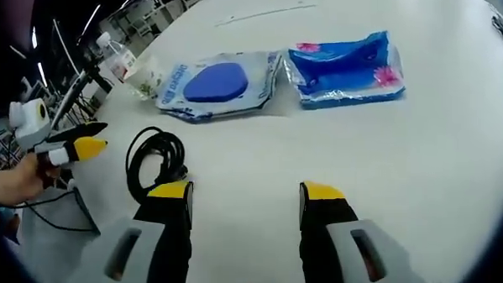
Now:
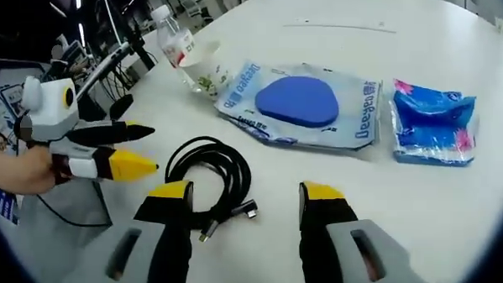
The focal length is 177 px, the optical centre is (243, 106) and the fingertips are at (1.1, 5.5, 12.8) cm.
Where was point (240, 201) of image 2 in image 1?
[176, 169]
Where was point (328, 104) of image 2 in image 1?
[238, 79]
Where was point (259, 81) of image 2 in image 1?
[188, 77]
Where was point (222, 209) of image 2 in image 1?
[162, 177]
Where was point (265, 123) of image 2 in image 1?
[191, 107]
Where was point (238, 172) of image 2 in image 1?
[173, 148]
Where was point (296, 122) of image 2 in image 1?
[214, 100]
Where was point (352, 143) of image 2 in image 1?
[255, 103]
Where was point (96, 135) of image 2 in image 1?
[65, 136]
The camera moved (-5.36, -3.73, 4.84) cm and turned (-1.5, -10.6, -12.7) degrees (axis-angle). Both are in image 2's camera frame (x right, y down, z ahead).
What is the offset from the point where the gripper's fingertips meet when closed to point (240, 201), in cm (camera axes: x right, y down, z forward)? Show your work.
Same point in image 1: (176, 169)
Lens distortion: too large to triangulate
Estimated depth ≈ 15.2 cm
Right of the camera ≈ -0.4 cm
Down from the camera ≈ 9.0 cm
From the fingertips = (right, down, depth) - fingertips = (-0.4, 9.0, 15.2) - (1.1, 5.5, 12.8) = (-1.5, 3.5, 2.4) cm
Is that point where the fingertips would close? no
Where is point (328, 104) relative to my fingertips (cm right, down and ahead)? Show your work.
Same point in image 1: (238, 79)
Lens distortion: too large to triangulate
Estimated depth ≈ 18.9 cm
Right of the camera ≈ 9.8 cm
Down from the camera ≈ -0.2 cm
From the fingertips = (right, down, depth) - fingertips = (9.8, -0.2, 18.9) - (1.1, 5.5, 12.8) = (8.7, -5.7, 6.1) cm
Is that point where the fingertips would close? no
